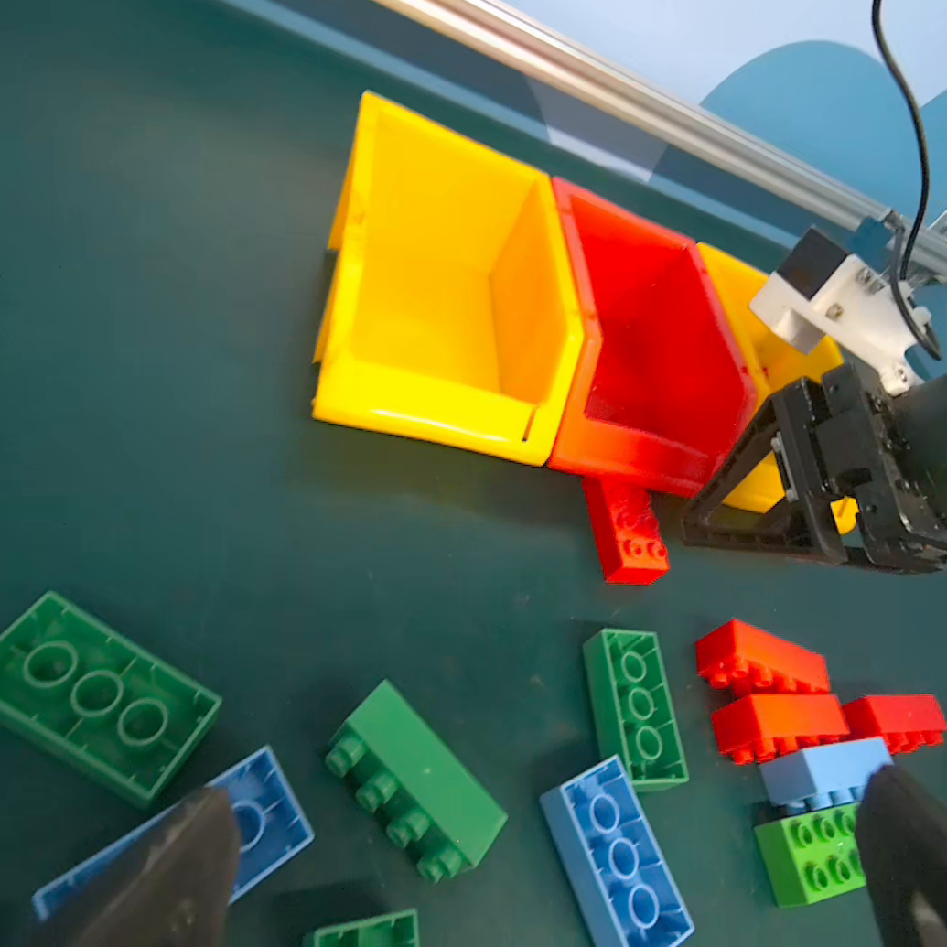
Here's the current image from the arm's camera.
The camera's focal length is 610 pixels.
Input: If this camera image were flipped horizontally once, which side of the green lego at pixel (625, 666) would the green brick at pixel (64, 682) be on: right or left?
Output: right
Input: Between saying the blue brick at pixel (631, 903) is on the photo's right and saying it is on the photo's left, which is accurate, the second or the first?
Output: the first
Input: If depth is the z coordinate along the optical axis, pointing away from the lens, is the depth of the green lego at pixel (625, 666) lower than that of the green brick at pixel (64, 682)?
Output: no
Input: Sweeping your eyes across this photo in one direction, from which side, right or left, should you start so that the blue brick at pixel (631, 903) is seen before the green brick at pixel (64, 682)?
Output: right
